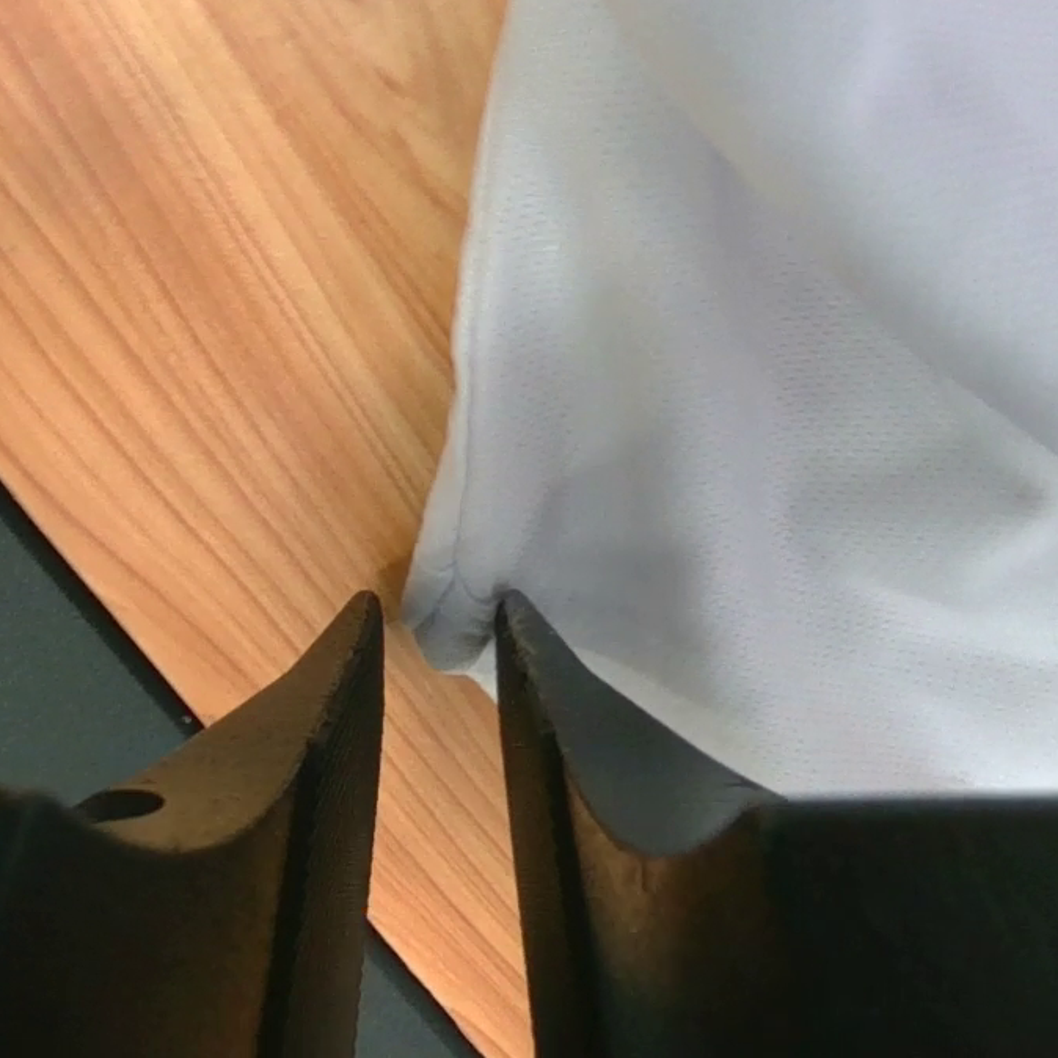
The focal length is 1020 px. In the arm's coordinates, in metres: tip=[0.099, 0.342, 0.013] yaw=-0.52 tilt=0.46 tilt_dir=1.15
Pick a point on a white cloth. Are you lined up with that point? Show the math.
White cloth: pixel (953, 466)
Going straight down, the gripper lands at: (445, 599)
Gap right in the picture ~ 0.071 m
Gap up in the picture ~ 0.021 m
Picture right, in the arm's axes = (cos(yaw), sin(yaw)) = (cos(-0.52), sin(-0.52)) = (0.868, -0.497)
Picture up, in the arm's axes = (-sin(yaw), cos(yaw)) = (0.497, 0.868)
Move = gap right * picture right + gap up * picture up = 0.071 * (0.868, -0.497) + 0.021 * (0.497, 0.868) = (0.072, -0.017) m
Target = tip + move = (0.099, 0.342) + (0.072, -0.017) = (0.171, 0.325) m
Distance to move = sqrt(0.072**2 + (-0.017)**2) = 0.074 m
Lined up (within 0.02 m)? 0.074 >= 0.02, so no
